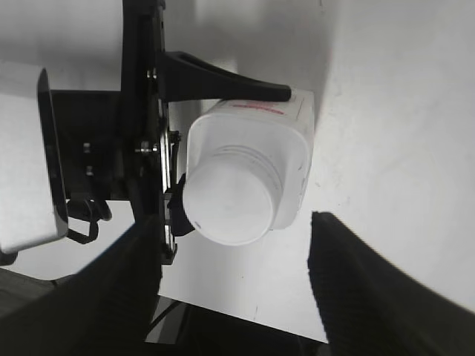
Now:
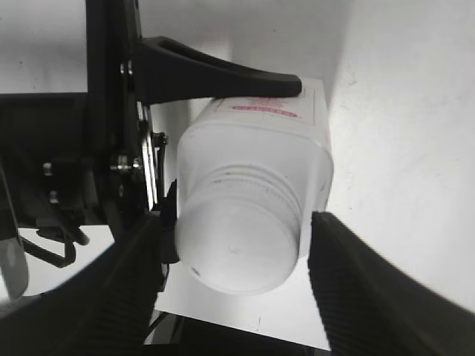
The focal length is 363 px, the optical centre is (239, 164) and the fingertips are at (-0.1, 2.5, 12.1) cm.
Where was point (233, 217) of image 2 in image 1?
[228, 180]
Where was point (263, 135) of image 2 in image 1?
[254, 124]
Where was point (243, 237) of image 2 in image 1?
[234, 195]
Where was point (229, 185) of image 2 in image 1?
[225, 157]
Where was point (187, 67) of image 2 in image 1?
[200, 73]
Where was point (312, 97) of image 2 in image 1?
[300, 102]
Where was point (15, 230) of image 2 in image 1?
[62, 196]
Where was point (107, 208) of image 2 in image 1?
[130, 185]
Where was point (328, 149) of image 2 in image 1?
[307, 139]
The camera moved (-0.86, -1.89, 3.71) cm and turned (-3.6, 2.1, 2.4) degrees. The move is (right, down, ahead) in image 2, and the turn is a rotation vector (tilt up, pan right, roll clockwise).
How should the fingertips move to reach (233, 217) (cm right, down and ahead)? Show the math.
In image 1: (228, 180)
Lens distortion: small
With the camera's turn undone = (228, 180) rotated by (3.6, -2.1, -2.4) degrees = (215, 158)
Parallax in y = 158 - 217 = -59 px
Pixels from centre = 158 - 164 = -6 px
Depth = (focal length · move down - pixels from centre · move ahead) / parallax = (363 · (-1.89) - (-6) · 3.71) / (-59) = (-686.07 - (-22.26)) / (-59) = -663.81 / (-59) = 11.3 cm
Right of the camera = (x - centre x) · depth / focal length = (233 - 239) · 11.3 / 363 = -0.2 cm
Down from the camera = (y - centre y) · depth / focal length = (217 - 164) · 11.3 / 363 = 1.6 cm
From the fingertips = (right, down, depth) - fingertips = (-0.2, 1.6, 11.3) - (-0.1, 2.5, 12.1) = (-0.1, -0.9, -0.8) cm
Between the fingers? maybe
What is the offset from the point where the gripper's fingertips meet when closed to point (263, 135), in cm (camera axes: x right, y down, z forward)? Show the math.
In image 1: (254, 124)
Lens distortion: small
With the camera's turn undone = (254, 124) rotated by (3.6, -2.1, -2.4) degrees = (239, 100)
Parallax in y = 100 - 135 = -35 px
Pixels from centre = 100 - 164 = -64 px
Depth = (focal length · move down - pixels from centre · move ahead) / parallax = (363 · (-1.89) - (-64) · 3.71) / (-35) = (-686.07 - (-237.44)) / (-35) = -448.63 / (-35) = 12.8 cm
Right of the camera = (x - centre x) · depth / focal length = (263 - 239) · 12.8 / 363 = 0.8 cm
Down from the camera = (y - centre y) · depth / focal length = (135 - 164) · 12.8 / 363 = -1.0 cm
From the fingertips = (right, down, depth) - fingertips = (0.8, -1.0, 12.8) - (-0.1, 2.5, 12.1) = (0.9, -3.5, 0.7) cm
Between the fingers? no
